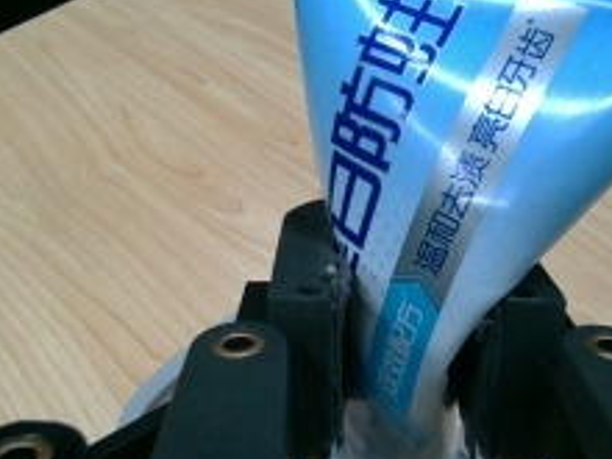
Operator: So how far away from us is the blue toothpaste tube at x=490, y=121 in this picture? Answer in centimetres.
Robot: About 6.9cm
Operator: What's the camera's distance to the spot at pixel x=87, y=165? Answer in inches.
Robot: About 15.8in
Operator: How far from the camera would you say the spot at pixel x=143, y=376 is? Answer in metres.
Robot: About 0.308m
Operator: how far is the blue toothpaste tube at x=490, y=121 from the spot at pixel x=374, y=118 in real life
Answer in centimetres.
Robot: About 1.5cm
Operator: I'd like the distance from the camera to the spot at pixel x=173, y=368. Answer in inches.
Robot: About 7.3in
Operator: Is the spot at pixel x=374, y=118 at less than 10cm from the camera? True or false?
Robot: True
